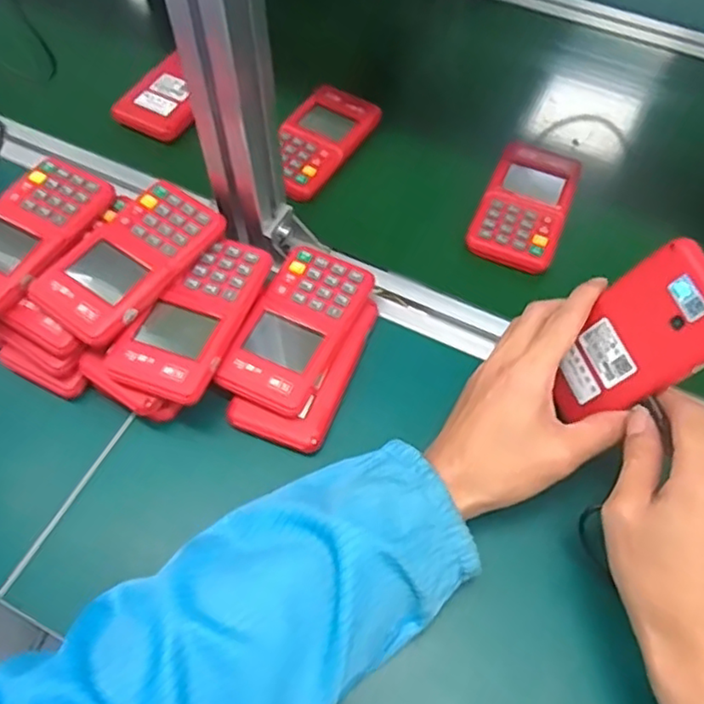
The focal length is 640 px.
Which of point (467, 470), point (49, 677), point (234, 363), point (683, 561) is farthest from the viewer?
point (234, 363)

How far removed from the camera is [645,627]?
1.081 feet

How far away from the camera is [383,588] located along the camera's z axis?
1.158ft

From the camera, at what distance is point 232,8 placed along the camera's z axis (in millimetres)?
344

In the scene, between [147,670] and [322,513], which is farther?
[322,513]

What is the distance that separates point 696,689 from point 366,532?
176 mm

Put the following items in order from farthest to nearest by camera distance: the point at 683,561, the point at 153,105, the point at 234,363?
the point at 153,105 → the point at 234,363 → the point at 683,561

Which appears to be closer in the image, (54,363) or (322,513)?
(322,513)

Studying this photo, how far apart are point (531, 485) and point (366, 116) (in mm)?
378

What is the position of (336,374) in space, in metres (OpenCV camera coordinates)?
(-0.011, 0.016, 0.455)

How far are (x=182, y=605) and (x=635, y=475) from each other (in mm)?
257

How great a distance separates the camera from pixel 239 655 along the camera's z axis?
326 millimetres

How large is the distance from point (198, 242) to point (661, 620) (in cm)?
36.3

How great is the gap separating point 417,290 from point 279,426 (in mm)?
170

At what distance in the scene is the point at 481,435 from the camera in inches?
14.97

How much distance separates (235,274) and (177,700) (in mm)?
267

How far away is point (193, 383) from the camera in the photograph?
0.415 meters

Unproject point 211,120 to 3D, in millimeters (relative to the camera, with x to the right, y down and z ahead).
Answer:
(-91, -149, 415)

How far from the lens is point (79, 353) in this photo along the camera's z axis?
17.27 inches

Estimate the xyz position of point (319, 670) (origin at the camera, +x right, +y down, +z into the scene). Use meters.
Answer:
(-0.017, 0.167, 0.338)

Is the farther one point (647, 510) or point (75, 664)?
point (647, 510)

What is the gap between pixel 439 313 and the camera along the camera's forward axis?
516 millimetres

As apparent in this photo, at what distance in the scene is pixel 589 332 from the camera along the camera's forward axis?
411 millimetres
